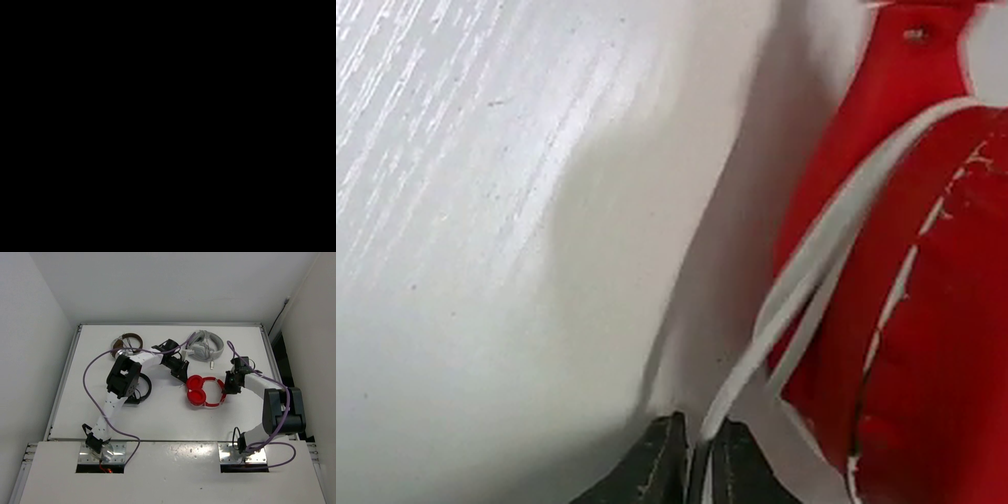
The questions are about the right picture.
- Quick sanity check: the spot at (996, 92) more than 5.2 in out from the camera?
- yes
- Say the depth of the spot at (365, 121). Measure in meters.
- 0.112 m
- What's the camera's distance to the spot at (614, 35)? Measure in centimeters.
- 13.2 cm
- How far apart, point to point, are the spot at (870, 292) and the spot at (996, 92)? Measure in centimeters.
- 10.0 cm
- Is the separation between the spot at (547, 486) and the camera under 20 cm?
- yes
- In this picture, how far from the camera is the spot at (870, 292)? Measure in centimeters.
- 12.3 cm
